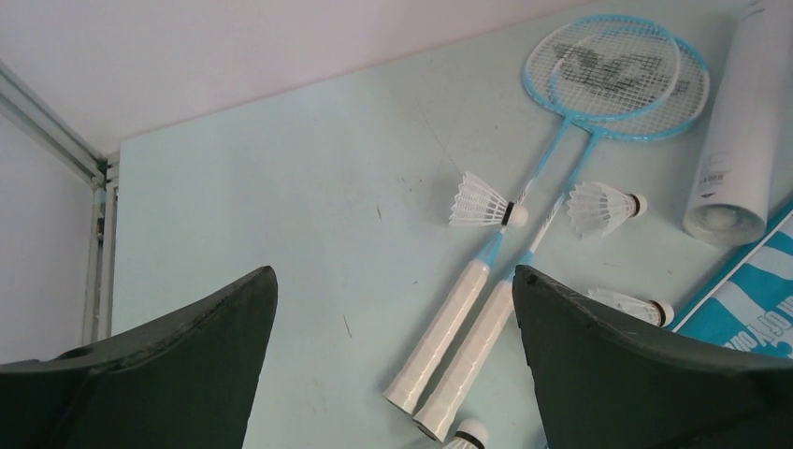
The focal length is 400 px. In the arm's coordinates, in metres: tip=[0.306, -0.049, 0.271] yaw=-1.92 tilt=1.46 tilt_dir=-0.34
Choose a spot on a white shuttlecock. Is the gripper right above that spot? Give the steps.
White shuttlecock: at (480, 210)
Where the gripper would land: (425, 396)
Error right in the picture: about 0.067 m
Error up in the picture: about 0.179 m
Picture right, in the arm's axes = (cos(yaw), sin(yaw)) = (cos(-1.92), sin(-1.92)) = (-0.342, -0.940)
Picture up, in the arm's axes = (-sin(yaw), cos(yaw)) = (0.940, -0.342)
Move = error right * picture right + error up * picture up = 0.067 * (-0.342, -0.940) + 0.179 * (0.940, -0.342) = (0.145, -0.124) m
Goal = tip + move = (0.306, -0.049) + (0.145, -0.124) = (0.451, -0.173) m
Length of the move = sqrt(0.145^2 + (-0.124)^2) = 0.191 m
Lined up (within 0.02 m)? 0.191 >= 0.02, so no
